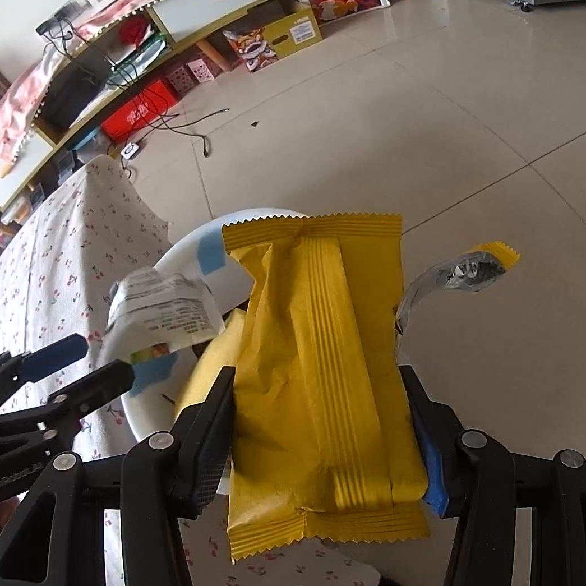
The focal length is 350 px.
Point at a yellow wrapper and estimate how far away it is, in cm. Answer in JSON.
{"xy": [326, 457], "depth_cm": 7.9}
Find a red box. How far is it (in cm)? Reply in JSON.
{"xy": [152, 102], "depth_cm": 100.1}
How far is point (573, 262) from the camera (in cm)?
44.4
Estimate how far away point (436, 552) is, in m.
0.35
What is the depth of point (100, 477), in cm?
6.3
